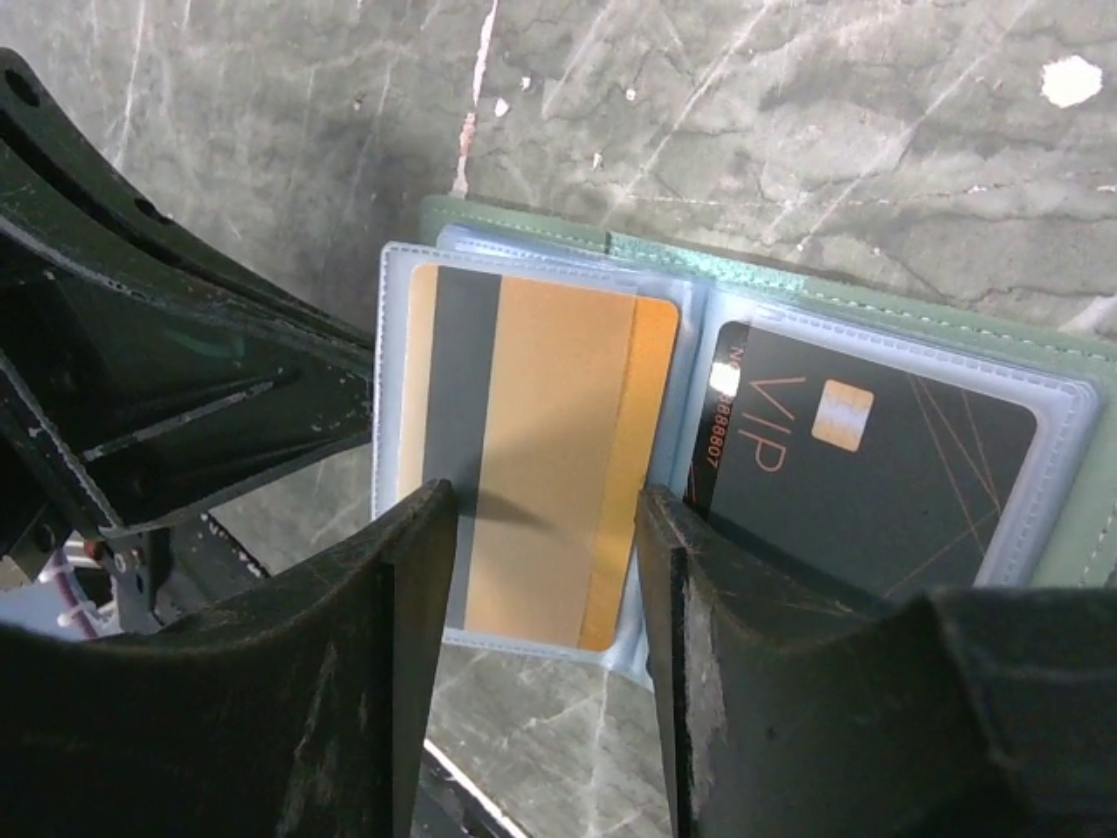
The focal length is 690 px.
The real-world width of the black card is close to 0.05 metres.
